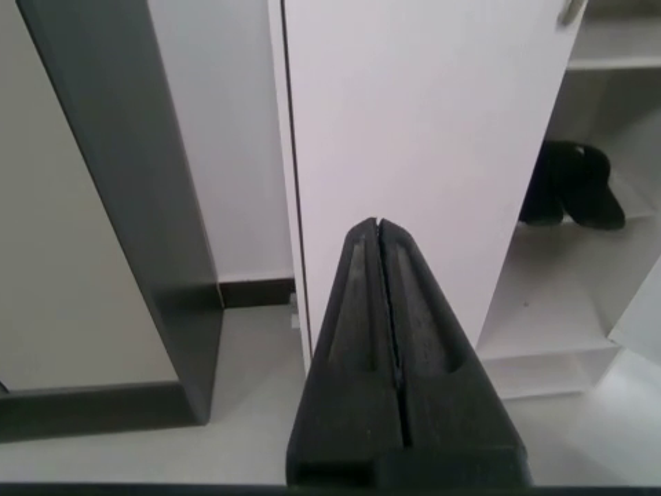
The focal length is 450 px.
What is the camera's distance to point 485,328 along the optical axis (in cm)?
74.7

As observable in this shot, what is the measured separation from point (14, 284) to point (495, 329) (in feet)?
2.263

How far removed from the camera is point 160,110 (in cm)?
64.5

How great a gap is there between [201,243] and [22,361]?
32.9 cm

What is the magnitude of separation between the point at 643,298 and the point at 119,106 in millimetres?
748

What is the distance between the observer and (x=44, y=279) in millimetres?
535

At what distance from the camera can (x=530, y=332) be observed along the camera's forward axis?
73.8 centimetres

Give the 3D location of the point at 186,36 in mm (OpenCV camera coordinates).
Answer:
(-204, -300, 646)

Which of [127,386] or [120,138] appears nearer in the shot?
[120,138]

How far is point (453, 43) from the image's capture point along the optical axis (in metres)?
0.407

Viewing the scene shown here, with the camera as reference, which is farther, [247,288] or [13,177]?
[247,288]

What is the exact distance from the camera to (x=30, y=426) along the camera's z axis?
0.758 meters

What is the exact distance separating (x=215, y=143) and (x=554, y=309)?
2.111 ft

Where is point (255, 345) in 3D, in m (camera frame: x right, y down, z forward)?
(-0.149, 0.195, 0.904)

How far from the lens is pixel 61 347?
0.616 m

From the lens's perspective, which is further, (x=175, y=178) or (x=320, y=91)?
(x=175, y=178)

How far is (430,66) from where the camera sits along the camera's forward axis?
1.371ft

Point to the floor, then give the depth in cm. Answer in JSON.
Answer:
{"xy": [247, 412], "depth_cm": 80.3}
